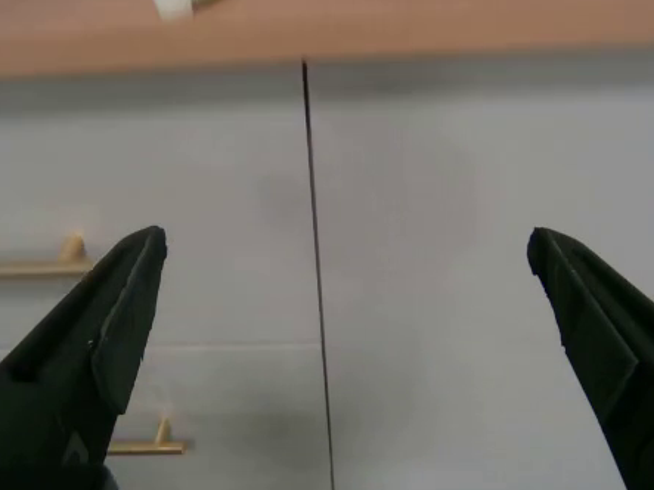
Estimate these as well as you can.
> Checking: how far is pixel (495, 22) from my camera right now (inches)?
About 9.8 in from the camera.
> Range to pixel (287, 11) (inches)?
It's about 9.5 in away.
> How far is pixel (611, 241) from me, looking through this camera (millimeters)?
I'd say 356 mm.
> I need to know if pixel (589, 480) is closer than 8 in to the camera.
Nope
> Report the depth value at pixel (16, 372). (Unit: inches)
Maybe 3.0 in.
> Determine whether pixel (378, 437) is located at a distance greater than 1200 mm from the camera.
Nope
